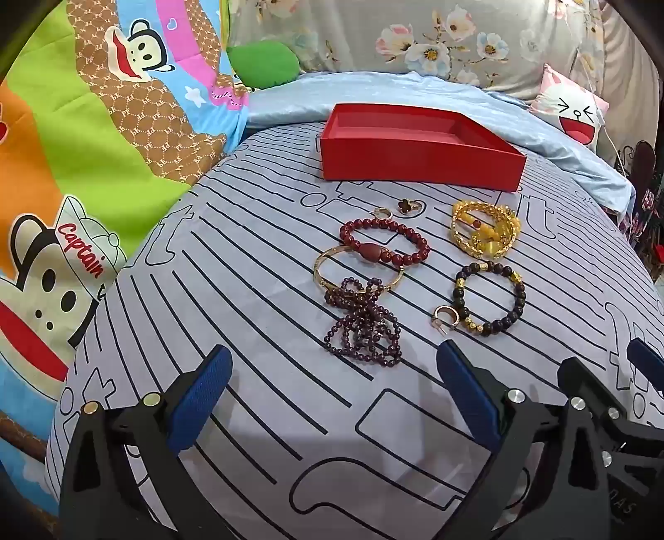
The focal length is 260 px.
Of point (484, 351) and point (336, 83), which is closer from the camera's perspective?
point (484, 351)

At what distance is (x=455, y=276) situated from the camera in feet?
0.555

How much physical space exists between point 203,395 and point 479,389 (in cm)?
10.2

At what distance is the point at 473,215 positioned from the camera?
0.718 ft

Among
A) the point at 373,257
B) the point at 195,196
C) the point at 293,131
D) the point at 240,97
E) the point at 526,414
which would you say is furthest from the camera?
the point at 240,97

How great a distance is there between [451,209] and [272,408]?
0.224m

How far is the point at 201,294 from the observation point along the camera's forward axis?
0.169 meters

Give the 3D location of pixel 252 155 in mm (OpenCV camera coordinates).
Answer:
(-122, -177, 351)

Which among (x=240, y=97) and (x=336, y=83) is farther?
(x=336, y=83)

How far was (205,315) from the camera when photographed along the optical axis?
0.512 feet

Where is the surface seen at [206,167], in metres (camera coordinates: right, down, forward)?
(-0.202, -0.164, 0.350)

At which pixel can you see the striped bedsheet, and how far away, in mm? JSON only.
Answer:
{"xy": [232, 266], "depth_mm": 188}

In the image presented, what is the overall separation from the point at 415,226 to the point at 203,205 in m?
0.223

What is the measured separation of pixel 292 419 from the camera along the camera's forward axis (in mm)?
111

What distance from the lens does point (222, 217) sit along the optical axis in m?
0.234

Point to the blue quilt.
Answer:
(415,89)

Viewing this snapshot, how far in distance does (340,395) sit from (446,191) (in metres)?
0.230

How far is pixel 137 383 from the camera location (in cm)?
11.8

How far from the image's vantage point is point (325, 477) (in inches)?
3.52
